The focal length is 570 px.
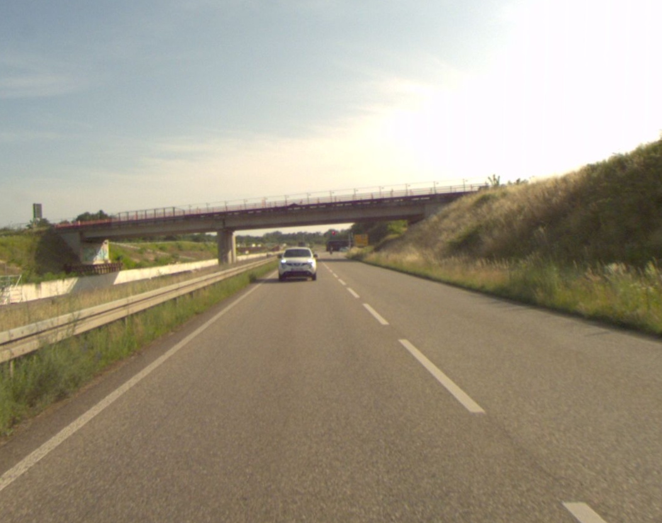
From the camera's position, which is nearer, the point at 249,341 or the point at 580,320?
the point at 249,341

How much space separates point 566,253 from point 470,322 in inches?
475

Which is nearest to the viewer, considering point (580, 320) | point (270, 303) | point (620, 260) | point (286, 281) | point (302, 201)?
point (580, 320)

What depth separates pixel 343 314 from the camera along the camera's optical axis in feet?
46.1

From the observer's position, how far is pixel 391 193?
6957 centimetres

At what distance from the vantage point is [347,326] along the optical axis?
1196 cm

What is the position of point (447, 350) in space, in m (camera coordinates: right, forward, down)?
(1.81, 9.22, 1.41)

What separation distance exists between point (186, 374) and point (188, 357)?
118 centimetres

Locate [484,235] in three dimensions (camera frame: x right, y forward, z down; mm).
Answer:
(8688, 33387, -1474)

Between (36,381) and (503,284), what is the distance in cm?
1455

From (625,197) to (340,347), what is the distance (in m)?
18.0

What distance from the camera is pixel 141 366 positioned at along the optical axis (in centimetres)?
826

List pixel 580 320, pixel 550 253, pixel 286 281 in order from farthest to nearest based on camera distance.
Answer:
pixel 286 281
pixel 550 253
pixel 580 320

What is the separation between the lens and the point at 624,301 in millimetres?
11330

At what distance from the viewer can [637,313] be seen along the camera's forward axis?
1064cm

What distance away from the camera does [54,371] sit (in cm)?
593

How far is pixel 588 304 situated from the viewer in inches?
492

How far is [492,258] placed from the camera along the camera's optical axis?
30122 mm

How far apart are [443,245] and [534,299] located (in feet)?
92.7

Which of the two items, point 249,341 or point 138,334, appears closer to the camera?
point 138,334

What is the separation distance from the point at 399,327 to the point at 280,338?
8.76 feet

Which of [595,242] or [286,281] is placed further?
[286,281]

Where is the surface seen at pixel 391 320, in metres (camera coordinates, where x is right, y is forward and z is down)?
(1.31, 12.88, 1.31)
